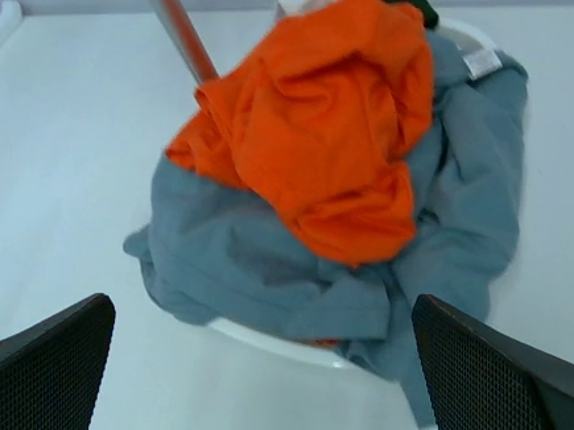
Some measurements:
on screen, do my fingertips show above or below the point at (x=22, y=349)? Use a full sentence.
In the 2D image, the fingertips are above the point at (x=22, y=349).
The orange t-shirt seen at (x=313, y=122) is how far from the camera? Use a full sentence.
The orange t-shirt seen at (x=313, y=122) lies at roughly 36.7 cm from the camera.
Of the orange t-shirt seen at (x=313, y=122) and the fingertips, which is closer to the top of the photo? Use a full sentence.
The orange t-shirt seen at (x=313, y=122) is closer to the top edge than the fingertips.
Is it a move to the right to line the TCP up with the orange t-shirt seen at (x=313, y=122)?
Yes
